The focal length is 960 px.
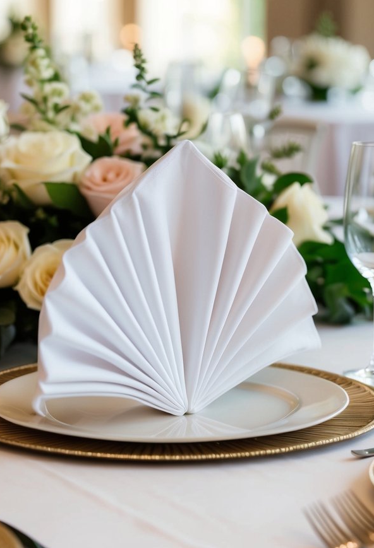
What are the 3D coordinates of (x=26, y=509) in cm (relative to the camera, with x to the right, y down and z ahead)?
(-14, 20, 82)

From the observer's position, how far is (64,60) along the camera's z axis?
556 centimetres

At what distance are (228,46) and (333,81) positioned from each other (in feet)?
14.3

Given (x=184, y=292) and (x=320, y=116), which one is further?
(x=320, y=116)

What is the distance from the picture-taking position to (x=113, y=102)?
586 centimetres

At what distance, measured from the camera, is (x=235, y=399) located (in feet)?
3.49

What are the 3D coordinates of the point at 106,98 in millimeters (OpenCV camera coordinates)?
(-490, -1072, 5825)

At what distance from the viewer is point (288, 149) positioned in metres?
1.72

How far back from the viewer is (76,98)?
5.34 ft

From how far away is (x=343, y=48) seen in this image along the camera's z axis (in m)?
5.62

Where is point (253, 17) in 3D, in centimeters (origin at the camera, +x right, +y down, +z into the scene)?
(66, -256, 954)

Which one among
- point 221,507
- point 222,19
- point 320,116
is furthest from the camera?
point 222,19

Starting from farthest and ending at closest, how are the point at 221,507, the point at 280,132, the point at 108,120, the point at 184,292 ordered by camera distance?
the point at 280,132 → the point at 108,120 → the point at 184,292 → the point at 221,507

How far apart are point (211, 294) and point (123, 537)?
0.32 metres

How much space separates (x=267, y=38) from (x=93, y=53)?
240 centimetres

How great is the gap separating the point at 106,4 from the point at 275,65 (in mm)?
5051

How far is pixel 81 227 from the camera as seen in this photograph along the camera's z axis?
138 centimetres

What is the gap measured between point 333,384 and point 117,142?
60cm

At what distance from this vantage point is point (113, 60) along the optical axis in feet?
26.8

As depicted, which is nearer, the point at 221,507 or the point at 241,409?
the point at 221,507

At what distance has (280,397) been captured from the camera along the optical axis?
3.51 feet

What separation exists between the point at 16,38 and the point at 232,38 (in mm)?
4178

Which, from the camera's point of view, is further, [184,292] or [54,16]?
[54,16]
